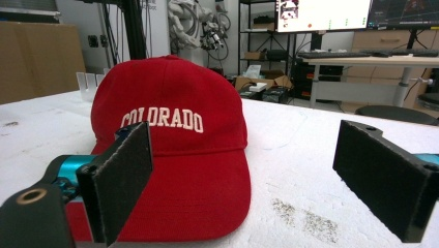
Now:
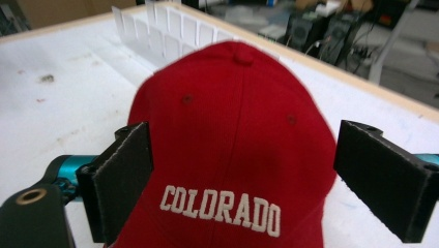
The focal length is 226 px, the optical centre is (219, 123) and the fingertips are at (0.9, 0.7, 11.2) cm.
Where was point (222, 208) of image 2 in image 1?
[161, 117]
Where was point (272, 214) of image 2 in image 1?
[196, 119]
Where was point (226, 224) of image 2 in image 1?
[165, 127]
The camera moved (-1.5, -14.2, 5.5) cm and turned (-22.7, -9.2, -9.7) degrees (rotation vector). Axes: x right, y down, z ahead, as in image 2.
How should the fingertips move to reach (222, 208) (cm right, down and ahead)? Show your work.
Match in image 1: (161, 117)
Lens distortion: small
With the camera's turn undone = (161, 117) rotated by (22.7, 9.2, 9.7) degrees = (205, 15)
Shift in y = 15 - 208 = -193 px
Pixels from centre = 15 - 123 = -108 px
Depth = (focal length · move down - pixels from centre · move ahead) / shift = (226 · (-14.2) - (-108) · 5.5) / (-193) = (-3209.2 - (-594)) / (-193) = -2615.2 / (-193) = 13.6 cm
Right of the camera = (x - centre x) · depth / focal length = (222 - 219) · 13.6 / 226 = 0.2 cm
Down from the camera = (y - centre y) · depth / focal length = (208 - 123) · 13.6 / 226 = 5.1 cm
Offset = (right, down, depth) - fingertips = (0.2, 5.1, 13.6) - (0.9, 0.7, 11.2) = (-0.7, 4.4, 2.4) cm
Between the fingers? no
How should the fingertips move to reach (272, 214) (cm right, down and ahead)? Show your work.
Match in image 1: (196, 119)
Lens distortion: small
With the camera's turn undone = (196, 119) rotated by (22.7, 9.2, 9.7) degrees = (242, 23)
Shift in y = 23 - 214 = -191 px
Pixels from centre = 23 - 123 = -100 px
Depth = (focal length · move down - pixels from centre · move ahead) / shift = (226 · (-14.2) - (-100) · 5.5) / (-191) = (-3209.2 - (-550)) / (-191) = -2659.2 / (-191) = 13.9 cm
Right of the camera = (x - centre x) · depth / focal length = (272 - 219) · 13.9 / 226 = 3.3 cm
Down from the camera = (y - centre y) · depth / focal length = (214 - 123) · 13.9 / 226 = 5.6 cm
Offset = (right, down, depth) - fingertips = (3.3, 5.6, 13.9) - (0.9, 0.7, 11.2) = (2.4, 4.9, 2.7) cm
Between the fingers? no
